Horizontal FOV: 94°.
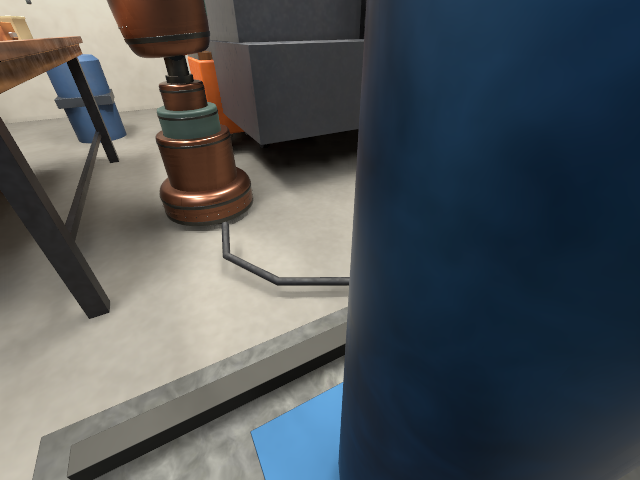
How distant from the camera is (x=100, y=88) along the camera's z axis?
112.40 inches

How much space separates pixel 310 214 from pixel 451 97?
1.682 metres

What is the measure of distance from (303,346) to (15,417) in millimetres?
853

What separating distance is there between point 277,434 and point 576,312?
2.034 feet

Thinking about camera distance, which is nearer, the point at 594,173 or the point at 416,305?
the point at 594,173

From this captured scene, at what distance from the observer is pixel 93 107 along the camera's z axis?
7.547 ft

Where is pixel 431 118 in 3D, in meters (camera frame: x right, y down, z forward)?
(0.048, -0.052, 0.128)

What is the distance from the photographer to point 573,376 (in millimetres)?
140

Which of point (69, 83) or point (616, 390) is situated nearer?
point (616, 390)

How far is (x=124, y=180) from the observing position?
223.8cm

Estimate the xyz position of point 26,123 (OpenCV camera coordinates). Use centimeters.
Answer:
(-363.9, -144.5, 370.0)

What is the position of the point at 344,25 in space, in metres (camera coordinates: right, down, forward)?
(0.163, -1.429, 1.988)

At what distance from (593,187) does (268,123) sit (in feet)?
5.913

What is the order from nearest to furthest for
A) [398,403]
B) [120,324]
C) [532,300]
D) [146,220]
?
[532,300] < [398,403] < [120,324] < [146,220]

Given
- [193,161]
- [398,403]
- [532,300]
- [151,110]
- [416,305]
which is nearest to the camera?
[532,300]

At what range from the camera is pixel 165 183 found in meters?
1.708

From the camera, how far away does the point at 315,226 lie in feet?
5.522

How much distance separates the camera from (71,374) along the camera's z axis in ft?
3.183

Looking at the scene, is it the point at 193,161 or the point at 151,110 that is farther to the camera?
the point at 151,110

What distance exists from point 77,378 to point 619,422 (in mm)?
1282

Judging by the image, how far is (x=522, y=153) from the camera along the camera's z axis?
0.107 metres

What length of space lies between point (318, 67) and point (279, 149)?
1146 millimetres

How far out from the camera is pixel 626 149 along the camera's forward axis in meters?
0.090
